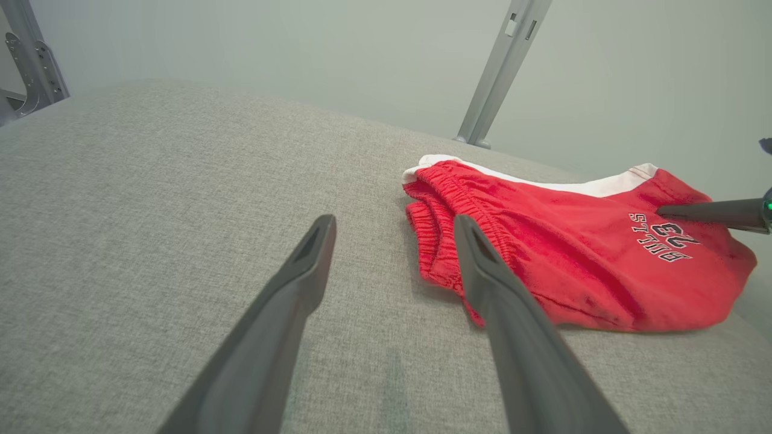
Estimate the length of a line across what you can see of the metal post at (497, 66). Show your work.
Physical span ≈ 6.7 cm
Edges: (486, 62), (515, 74)
Apparent span = √((515 - 486)² + (74 - 62)²) = 31 px
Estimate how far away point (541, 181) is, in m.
0.34
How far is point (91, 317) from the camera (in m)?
0.14
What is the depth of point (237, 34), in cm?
58.8
